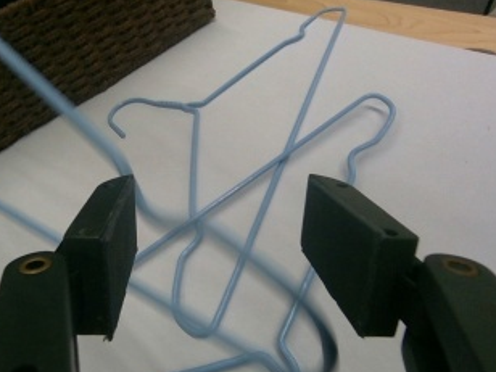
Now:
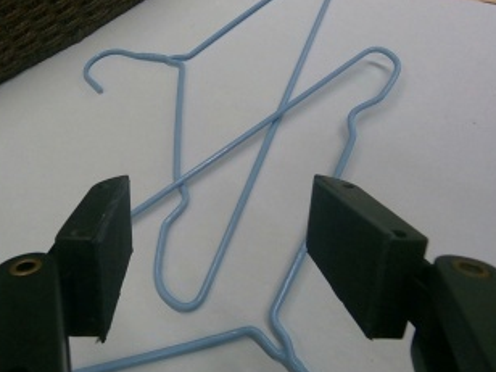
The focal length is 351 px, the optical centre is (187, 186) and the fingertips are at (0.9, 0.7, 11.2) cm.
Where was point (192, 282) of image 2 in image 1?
[207, 309]
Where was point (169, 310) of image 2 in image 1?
[186, 336]
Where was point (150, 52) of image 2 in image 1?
[168, 100]
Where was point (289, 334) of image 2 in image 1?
[295, 358]
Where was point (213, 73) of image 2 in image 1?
[225, 118]
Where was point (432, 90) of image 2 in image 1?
[426, 132]
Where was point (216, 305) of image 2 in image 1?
[229, 332]
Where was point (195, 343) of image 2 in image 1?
[210, 367]
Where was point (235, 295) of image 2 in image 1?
[246, 322]
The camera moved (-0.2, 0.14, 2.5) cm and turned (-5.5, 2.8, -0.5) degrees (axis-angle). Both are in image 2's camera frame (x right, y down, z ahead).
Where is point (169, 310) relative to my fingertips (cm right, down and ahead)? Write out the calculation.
Same point in image 1: (186, 336)
Lens distortion: small
With the camera's turn undone = (186, 336) rotated by (5.5, -2.8, 0.5) degrees = (168, 298)
Parallax in y = 298 - 310 = -12 px
Pixels from centre = 298 - 186 = 112 px
Depth = (focal length · move down - pixels from centre · move ahead) / parallax = (351 · 0.14 - 112 · 2.5) / (-12) = (49.14 - 280) / (-12) = -230.86 / (-12) = 19.2 cm
Right of the camera = (x - centre x) · depth / focal length = (169 - 187) · 19.2 / 351 = -1.0 cm
Down from the camera = (y - centre y) · depth / focal length = (310 - 186) · 19.2 / 351 = 6.8 cm
From the fingertips = (right, down, depth) - fingertips = (-1.0, 6.8, 19.2) - (0.9, 0.7, 11.2) = (-1.9, 6.1, 8.0) cm
Between the fingers? no
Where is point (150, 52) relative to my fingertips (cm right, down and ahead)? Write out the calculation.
Same point in image 1: (168, 100)
Lens distortion: small
With the camera's turn undone = (168, 100) rotated by (5.5, -2.8, 0.5) degrees = (151, 63)
Parallax in y = 63 - 52 = 11 px
Pixels from centre = 63 - 186 = -123 px
Depth = (focal length · move down - pixels from centre · move ahead) / parallax = (351 · 0.14 - (-123) · 2.5) / 11 = (49.14 - (-307.5)) / 11 = 356.64 / 11 = 32.4 cm
Right of the camera = (x - centre x) · depth / focal length = (150 - 187) · 32.4 / 351 = -3.4 cm
Down from the camera = (y - centre y) · depth / focal length = (52 - 186) · 32.4 / 351 = -12.4 cm
From the fingertips = (right, down, depth) - fingertips = (-3.4, -12.4, 32.4) - (0.9, 0.7, 11.2) = (-4.3, -13.1, 21.2) cm
Between the fingers? no
